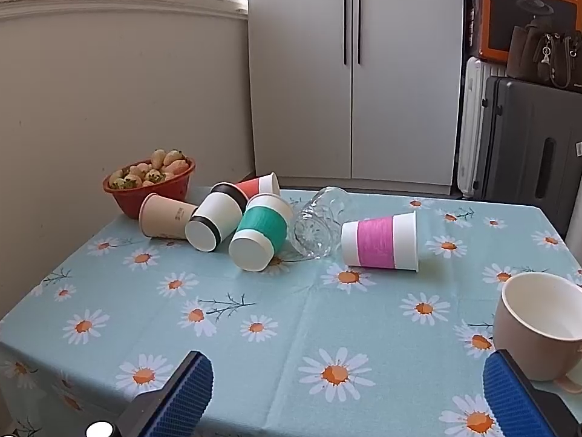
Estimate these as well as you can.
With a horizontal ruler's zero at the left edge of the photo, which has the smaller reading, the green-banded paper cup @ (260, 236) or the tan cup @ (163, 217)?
The tan cup.

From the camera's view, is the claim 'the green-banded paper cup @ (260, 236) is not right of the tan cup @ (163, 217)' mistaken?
Yes.

